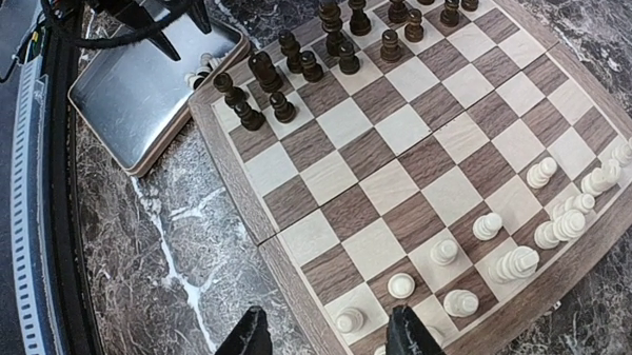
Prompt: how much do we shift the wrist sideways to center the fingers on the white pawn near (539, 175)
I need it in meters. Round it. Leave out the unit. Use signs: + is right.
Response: 0.13

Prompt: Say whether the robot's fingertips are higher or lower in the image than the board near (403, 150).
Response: Lower.

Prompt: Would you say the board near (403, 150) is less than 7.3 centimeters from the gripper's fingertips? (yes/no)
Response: No.

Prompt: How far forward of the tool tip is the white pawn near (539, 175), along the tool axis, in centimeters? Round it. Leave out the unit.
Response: 11

